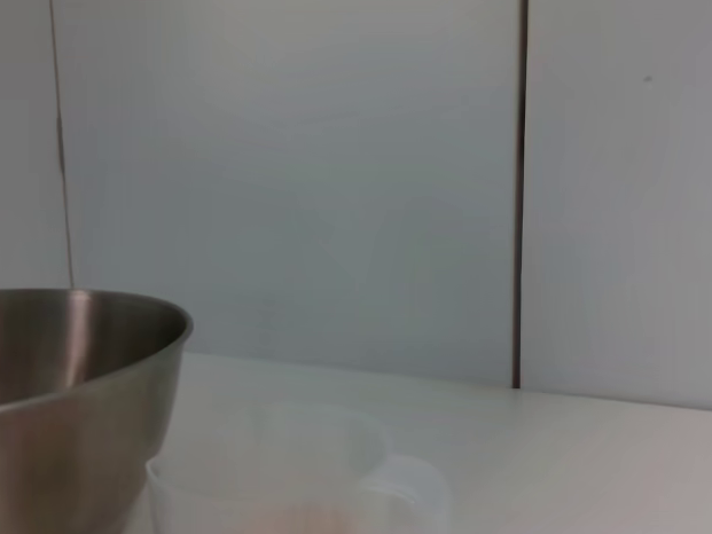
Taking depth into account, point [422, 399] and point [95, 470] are 0.27 m apart.
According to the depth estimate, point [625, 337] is 0.45 m from the camera.
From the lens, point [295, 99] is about 0.51 m away.
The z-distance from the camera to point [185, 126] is 0.55 m.
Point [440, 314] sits 0.50 m from the camera.
